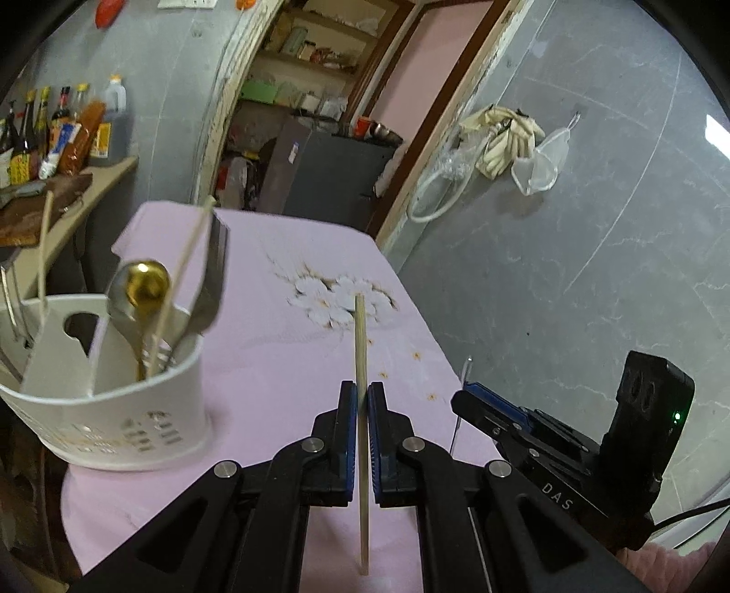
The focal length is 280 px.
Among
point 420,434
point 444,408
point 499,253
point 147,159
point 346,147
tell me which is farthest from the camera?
point 346,147

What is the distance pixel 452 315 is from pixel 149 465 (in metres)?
0.954

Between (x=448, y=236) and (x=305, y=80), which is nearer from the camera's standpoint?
(x=448, y=236)

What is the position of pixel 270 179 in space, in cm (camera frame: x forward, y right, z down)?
(136.4, -49.7, -76.8)

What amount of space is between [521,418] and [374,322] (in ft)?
0.906

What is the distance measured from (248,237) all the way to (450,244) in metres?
0.755

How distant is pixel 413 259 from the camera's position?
1.139 metres

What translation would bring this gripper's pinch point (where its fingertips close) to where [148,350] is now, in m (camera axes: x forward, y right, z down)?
(0.004, -0.128, -0.015)

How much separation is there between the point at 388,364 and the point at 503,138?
2.618 feet

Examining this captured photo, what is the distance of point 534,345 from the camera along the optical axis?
686 millimetres

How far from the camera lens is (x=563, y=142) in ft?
1.704

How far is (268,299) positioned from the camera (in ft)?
1.192

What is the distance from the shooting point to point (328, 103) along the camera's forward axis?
1.521 meters

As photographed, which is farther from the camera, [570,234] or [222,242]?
[570,234]

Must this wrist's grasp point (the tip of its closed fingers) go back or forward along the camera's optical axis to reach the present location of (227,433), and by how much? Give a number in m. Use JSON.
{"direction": "forward", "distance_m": 0.087}

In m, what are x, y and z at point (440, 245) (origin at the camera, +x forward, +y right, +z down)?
(1.012, 0.301, -0.273)

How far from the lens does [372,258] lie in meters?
0.556

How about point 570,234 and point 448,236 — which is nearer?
point 570,234

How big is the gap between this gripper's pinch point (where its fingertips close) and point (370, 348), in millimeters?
238

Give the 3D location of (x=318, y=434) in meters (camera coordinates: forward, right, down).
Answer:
(0.086, -0.014, 0.038)

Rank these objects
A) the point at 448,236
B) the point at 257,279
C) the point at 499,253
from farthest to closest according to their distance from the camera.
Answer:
the point at 448,236 > the point at 499,253 > the point at 257,279

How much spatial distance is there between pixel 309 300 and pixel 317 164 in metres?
0.958

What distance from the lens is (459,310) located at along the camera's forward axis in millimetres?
935

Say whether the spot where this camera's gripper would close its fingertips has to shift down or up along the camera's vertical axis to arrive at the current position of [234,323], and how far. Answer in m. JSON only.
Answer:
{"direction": "up", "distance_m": 0.028}

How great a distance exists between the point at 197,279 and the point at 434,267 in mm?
881

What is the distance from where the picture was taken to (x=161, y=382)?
110 mm

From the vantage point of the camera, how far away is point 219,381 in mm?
250
